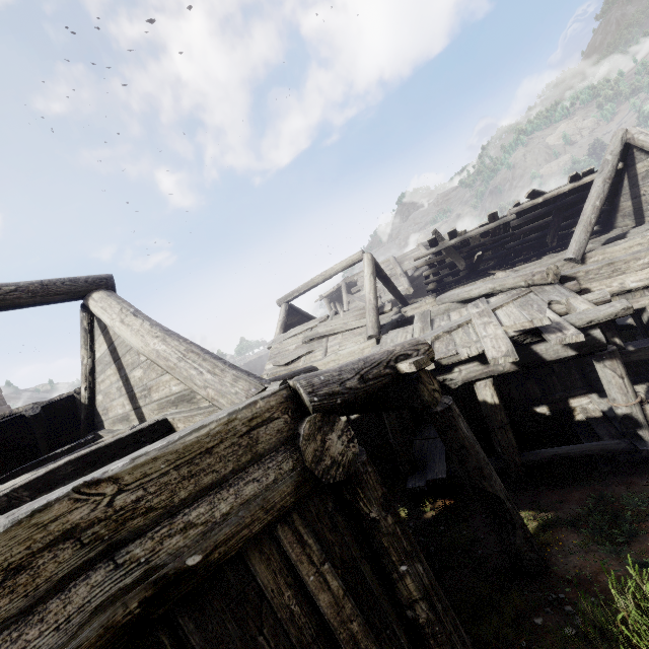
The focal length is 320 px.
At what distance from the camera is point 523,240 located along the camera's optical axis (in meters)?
14.1

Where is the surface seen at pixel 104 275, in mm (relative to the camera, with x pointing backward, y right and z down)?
(-6082, -4115, -922)

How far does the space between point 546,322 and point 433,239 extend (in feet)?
28.6

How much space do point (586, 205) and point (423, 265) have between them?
5.99 m

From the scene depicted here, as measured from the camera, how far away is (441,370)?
7379 mm

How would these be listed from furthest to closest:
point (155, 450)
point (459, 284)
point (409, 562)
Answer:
point (459, 284) → point (409, 562) → point (155, 450)

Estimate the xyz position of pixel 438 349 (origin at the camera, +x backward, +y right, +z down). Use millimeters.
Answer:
(-7469, 2626, 572)

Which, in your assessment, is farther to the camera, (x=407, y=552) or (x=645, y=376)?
(x=645, y=376)

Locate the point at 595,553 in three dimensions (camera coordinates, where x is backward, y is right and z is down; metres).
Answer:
(-4.43, 3.71, 3.12)

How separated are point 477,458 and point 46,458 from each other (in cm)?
778

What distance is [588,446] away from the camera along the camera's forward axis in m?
6.56

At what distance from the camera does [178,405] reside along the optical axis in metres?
4.19

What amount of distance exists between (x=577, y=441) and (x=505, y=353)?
147 inches

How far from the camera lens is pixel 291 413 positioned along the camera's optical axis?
2652 millimetres

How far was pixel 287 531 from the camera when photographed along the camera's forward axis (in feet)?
7.66

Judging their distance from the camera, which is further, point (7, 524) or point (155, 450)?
point (155, 450)

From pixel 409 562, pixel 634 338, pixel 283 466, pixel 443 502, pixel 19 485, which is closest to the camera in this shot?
pixel 283 466

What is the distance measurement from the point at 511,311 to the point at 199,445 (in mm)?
7531

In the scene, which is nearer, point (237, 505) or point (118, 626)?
point (118, 626)

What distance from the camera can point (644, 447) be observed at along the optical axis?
595cm

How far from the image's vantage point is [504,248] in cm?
1466

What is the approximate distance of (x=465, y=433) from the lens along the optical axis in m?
4.31

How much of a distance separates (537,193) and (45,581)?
15248 mm
